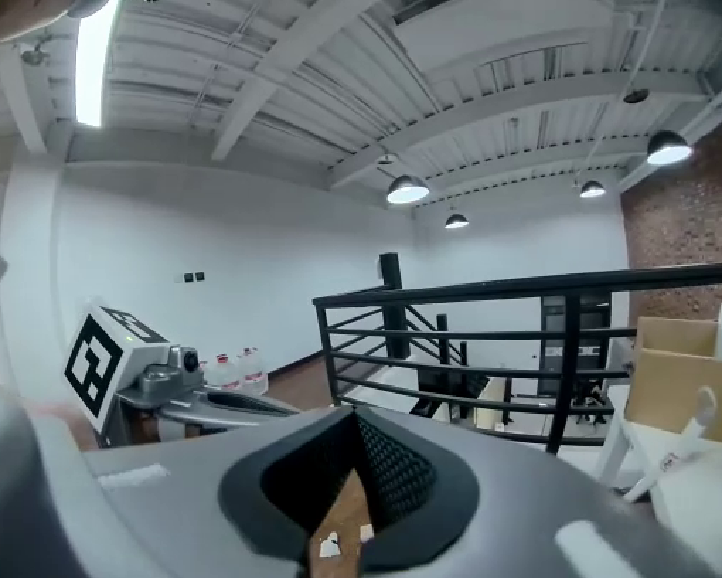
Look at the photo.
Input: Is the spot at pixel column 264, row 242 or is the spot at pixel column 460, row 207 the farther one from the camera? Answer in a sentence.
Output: My answer is the spot at pixel column 460, row 207.
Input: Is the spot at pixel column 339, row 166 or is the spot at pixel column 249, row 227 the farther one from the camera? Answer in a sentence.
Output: My answer is the spot at pixel column 339, row 166.
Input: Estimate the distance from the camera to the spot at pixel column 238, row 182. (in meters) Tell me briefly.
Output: Approximately 2.28 m.
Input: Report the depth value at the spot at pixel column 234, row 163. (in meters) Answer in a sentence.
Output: The spot at pixel column 234, row 163 sits about 2.22 m away.
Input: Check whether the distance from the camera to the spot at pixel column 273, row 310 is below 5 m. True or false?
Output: true
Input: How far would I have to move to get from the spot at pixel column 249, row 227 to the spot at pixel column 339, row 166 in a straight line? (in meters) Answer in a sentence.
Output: It comes to 1.81 m.
